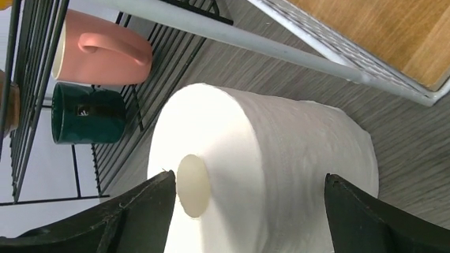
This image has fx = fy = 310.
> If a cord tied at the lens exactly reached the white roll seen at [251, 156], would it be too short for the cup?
yes
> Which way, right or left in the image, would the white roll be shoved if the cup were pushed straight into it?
right
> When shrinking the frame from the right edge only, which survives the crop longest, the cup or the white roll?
the cup
